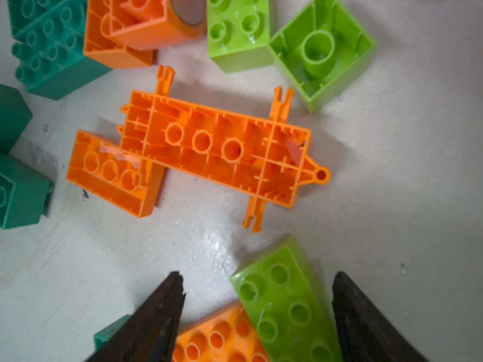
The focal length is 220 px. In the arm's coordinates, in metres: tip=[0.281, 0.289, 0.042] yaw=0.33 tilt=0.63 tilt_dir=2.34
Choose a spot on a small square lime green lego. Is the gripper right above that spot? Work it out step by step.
Small square lime green lego: at (238, 4)
Spot straight below the gripper: (255, 290)
Error right in the picture: about -0.006 m
Error up in the picture: about 0.124 m
Picture right, in the arm's axes = (cos(yaw), sin(yaw)) = (cos(0.33), sin(0.33)) = (0.946, 0.324)
Picture up, in the arm's axes = (-sin(yaw), cos(yaw)) = (-0.324, 0.946)
Move = error right * picture right + error up * picture up = -0.006 * (0.946, 0.324) + 0.124 * (-0.324, 0.946) = (-0.046, 0.115) m
Target = tip + move = (0.281, 0.289) + (-0.046, 0.115) = (0.235, 0.404) m
Length of the move = sqrt((-0.046)^2 + 0.115^2) = 0.124 m
Lined up (within 0.02 m)? 0.124 >= 0.02, so no
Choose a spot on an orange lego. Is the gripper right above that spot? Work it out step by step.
Orange lego: at (113, 174)
Spot straight below the gripper: (255, 290)
Error right in the picture: about -0.096 m
Error up in the picture: about 0.050 m
Picture right, in the arm's axes = (cos(yaw), sin(yaw)) = (cos(0.33), sin(0.33)) = (0.946, 0.324)
Picture up, in the arm's axes = (-sin(yaw), cos(yaw)) = (-0.324, 0.946)
Move = error right * picture right + error up * picture up = -0.096 * (0.946, 0.324) + 0.050 * (-0.324, 0.946) = (-0.107, 0.016) m
Target = tip + move = (0.281, 0.289) + (-0.107, 0.016) = (0.174, 0.305) m
Length of the move = sqrt((-0.107)^2 + 0.016^2) = 0.108 m
Lined up (within 0.02 m)? 0.108 >= 0.02, so no
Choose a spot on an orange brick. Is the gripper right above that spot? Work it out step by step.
Orange brick: at (221, 338)
Spot straight below the gripper: (255, 290)
Error right in the picture: about -0.023 m
Error up in the picture: about -0.031 m
Picture right, in the arm's axes = (cos(yaw), sin(yaw)) = (cos(0.33), sin(0.33)) = (0.946, 0.324)
Picture up, in the arm's axes = (-sin(yaw), cos(yaw)) = (-0.324, 0.946)
Move = error right * picture right + error up * picture up = -0.023 * (0.946, 0.324) + (-0.031) * (-0.324, 0.946) = (-0.012, -0.037) m
Target = tip + move = (0.281, 0.289) + (-0.012, -0.037) = (0.269, 0.252) m
Length of the move = sqrt((-0.012)^2 + (-0.037)^2) = 0.039 m
Lined up (within 0.02 m)? 0.039 >= 0.02, so no
